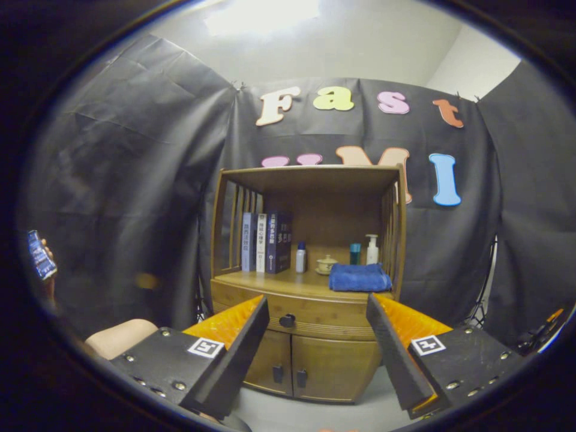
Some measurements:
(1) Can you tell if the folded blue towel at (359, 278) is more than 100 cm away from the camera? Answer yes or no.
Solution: No.
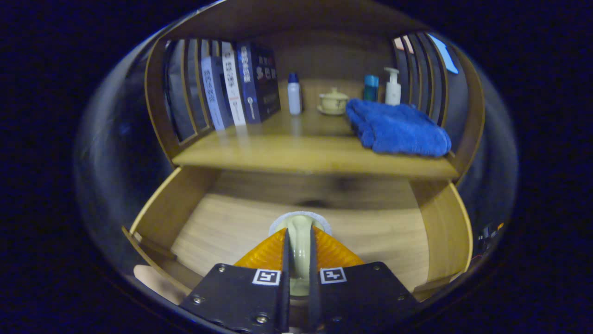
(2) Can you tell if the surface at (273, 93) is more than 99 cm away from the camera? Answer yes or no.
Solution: No.
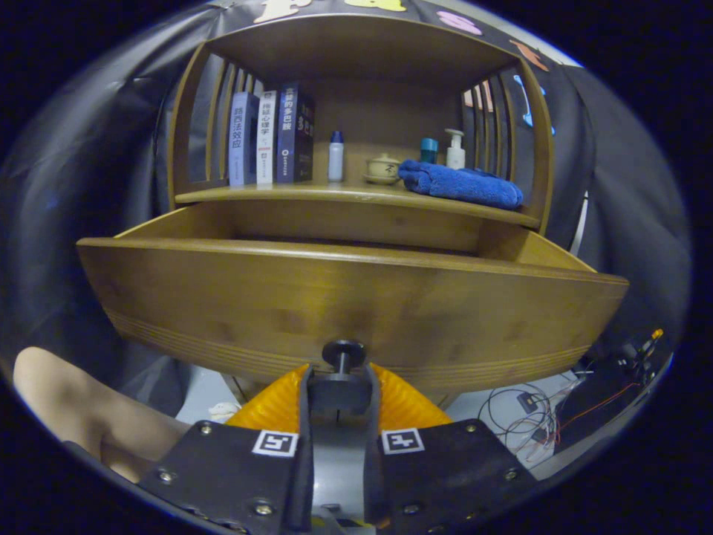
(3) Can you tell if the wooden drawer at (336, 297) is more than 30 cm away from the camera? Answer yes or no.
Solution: No.
